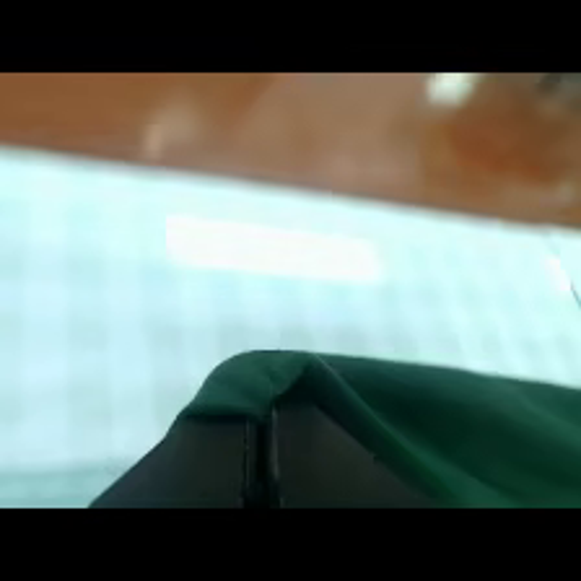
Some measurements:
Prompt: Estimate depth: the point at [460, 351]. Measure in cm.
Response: 81.5

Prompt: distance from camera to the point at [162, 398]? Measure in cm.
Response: 59.8

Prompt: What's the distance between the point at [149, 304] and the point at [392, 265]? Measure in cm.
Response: 36.0

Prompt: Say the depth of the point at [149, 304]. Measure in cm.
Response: 65.2

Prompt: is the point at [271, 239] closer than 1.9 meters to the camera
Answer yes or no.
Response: yes

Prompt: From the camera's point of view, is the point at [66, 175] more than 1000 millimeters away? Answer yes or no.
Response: no

